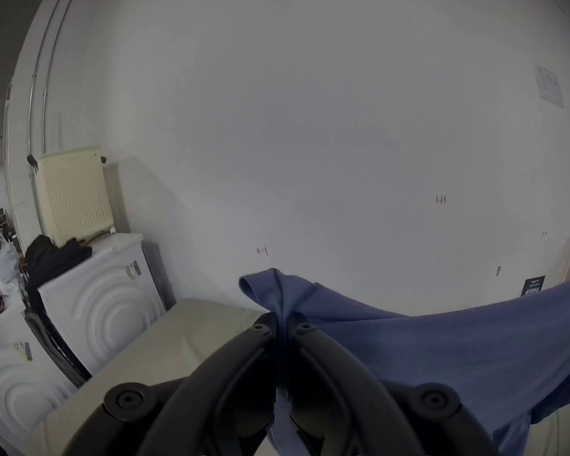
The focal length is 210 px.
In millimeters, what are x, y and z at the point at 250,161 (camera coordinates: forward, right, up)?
(716, -121, 234)

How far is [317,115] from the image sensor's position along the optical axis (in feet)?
1.975

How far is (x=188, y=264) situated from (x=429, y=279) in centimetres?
106.6

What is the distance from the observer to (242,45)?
574 mm

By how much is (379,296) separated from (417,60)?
2.776 ft

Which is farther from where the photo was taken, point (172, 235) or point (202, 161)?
point (172, 235)

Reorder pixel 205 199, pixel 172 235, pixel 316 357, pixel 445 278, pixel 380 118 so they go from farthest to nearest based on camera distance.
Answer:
pixel 172 235 → pixel 205 199 → pixel 445 278 → pixel 380 118 → pixel 316 357

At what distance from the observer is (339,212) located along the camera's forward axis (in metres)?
0.682

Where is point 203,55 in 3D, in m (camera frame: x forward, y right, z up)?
(0.620, -0.327, 0.695)

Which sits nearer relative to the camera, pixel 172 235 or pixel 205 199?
pixel 205 199

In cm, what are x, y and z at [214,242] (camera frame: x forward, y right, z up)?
(87.5, -30.1, -6.4)

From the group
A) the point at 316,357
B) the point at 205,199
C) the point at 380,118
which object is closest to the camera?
the point at 316,357

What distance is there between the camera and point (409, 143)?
545mm

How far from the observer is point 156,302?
3.058ft

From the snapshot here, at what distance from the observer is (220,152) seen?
737 millimetres

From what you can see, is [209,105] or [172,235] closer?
[209,105]

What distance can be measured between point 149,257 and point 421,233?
4.425ft

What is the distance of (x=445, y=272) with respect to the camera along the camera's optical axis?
0.623m

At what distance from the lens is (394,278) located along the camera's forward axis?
2.264 feet

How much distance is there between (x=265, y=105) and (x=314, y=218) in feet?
1.395

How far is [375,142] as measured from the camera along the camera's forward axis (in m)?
0.578

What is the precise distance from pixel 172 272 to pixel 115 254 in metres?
0.366

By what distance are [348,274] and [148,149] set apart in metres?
1.051
